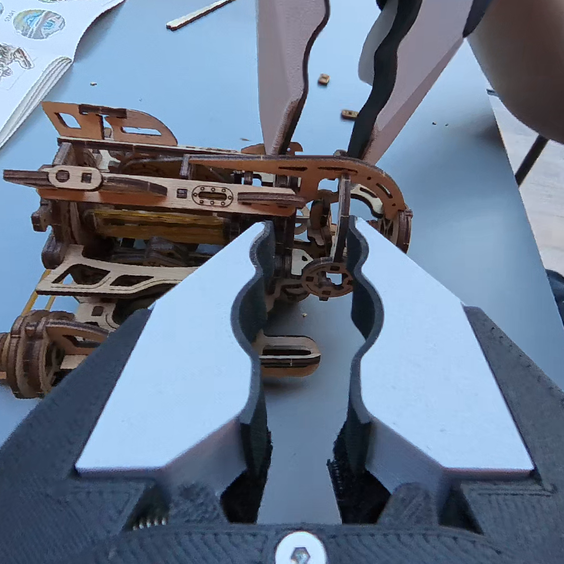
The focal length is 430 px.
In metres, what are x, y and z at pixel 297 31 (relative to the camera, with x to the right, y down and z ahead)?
(0.006, -0.079, 0.130)

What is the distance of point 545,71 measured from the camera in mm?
269

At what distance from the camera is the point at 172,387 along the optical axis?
0.079 m

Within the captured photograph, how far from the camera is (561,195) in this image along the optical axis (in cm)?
149.0

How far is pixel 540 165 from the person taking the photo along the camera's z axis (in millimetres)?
1588

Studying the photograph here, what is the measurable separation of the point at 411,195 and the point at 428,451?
236 millimetres

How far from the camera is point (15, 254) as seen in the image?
0.692 feet

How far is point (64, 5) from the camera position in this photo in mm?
330

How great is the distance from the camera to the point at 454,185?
289 millimetres

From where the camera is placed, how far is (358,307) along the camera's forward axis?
0.107 m

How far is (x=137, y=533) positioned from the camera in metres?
0.056

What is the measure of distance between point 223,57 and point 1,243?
0.224 metres

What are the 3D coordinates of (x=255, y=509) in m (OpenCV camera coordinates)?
(-0.008, 0.081, 0.160)

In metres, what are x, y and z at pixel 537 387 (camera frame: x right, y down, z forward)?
(0.046, 0.018, 0.073)
